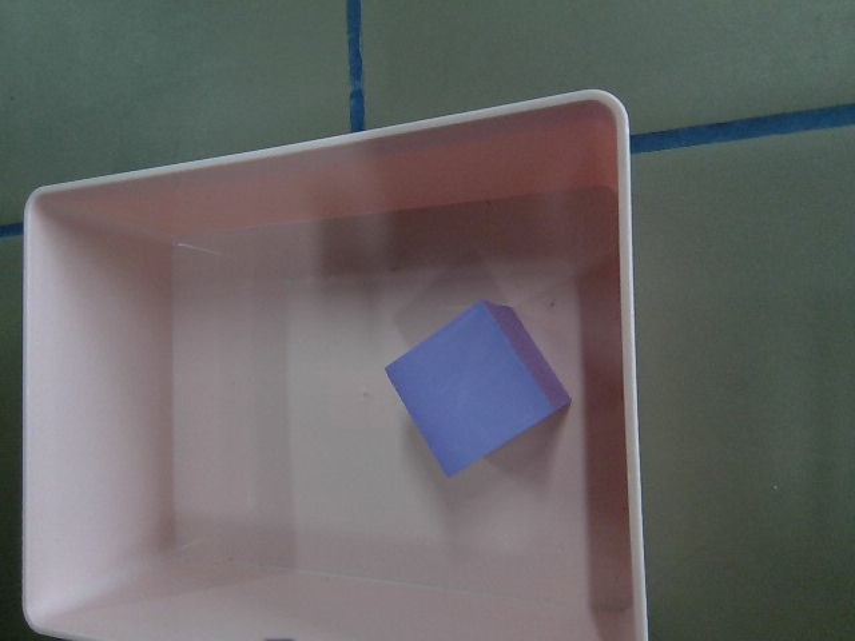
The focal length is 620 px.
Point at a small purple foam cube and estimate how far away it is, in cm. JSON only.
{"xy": [476, 383], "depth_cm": 28.6}
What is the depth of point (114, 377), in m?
0.39
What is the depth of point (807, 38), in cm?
29.8
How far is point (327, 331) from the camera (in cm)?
38.6
